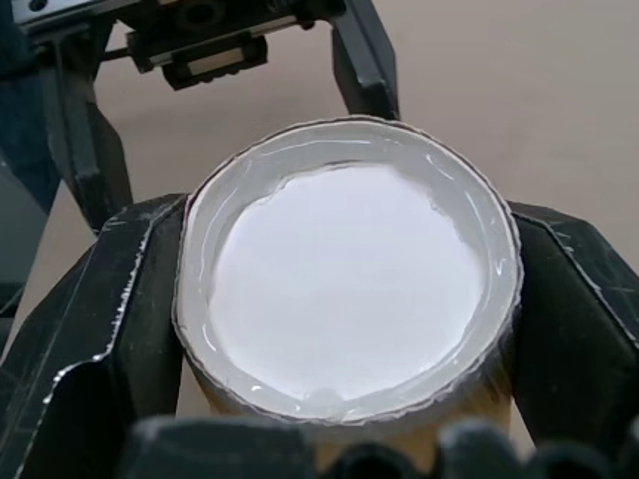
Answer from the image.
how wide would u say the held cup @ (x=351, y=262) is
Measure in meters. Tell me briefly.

My estimate is 0.049 metres.

